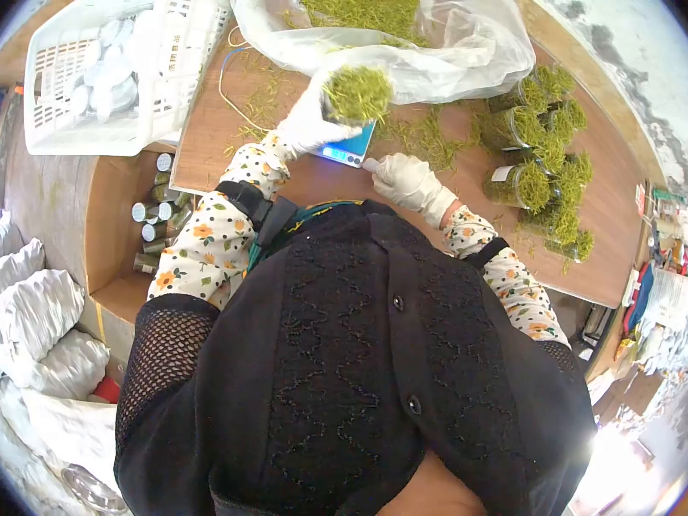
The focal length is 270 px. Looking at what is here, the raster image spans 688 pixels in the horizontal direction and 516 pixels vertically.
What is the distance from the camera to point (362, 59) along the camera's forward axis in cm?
33.6

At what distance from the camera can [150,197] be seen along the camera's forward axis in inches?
39.07

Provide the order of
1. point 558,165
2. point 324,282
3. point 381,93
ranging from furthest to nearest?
1. point 558,165
2. point 381,93
3. point 324,282

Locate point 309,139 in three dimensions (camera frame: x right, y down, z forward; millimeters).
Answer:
(-46, -157, 325)

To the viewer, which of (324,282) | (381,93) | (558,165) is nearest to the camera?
(324,282)

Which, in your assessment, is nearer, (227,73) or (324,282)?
(324,282)

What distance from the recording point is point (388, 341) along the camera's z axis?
0.520 ft

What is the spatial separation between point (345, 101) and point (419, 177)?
0.170 metres

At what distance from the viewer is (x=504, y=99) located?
0.420 meters

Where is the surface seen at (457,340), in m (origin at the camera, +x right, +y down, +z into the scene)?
(0.079, 0.058, 0.166)

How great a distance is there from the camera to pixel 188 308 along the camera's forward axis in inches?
7.52

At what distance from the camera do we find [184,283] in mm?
216

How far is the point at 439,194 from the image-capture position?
0.380 meters

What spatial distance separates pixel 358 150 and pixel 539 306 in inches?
15.41

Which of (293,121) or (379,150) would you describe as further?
(379,150)

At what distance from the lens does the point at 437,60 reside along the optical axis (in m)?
0.333

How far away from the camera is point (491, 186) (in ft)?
1.571

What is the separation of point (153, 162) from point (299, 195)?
968 millimetres

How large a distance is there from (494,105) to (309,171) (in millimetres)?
447

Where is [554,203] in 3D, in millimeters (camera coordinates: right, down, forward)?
(463, -116, 434)

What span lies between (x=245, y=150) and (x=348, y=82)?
0.532 feet

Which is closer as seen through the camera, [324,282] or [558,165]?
[324,282]

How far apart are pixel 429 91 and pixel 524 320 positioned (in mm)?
372
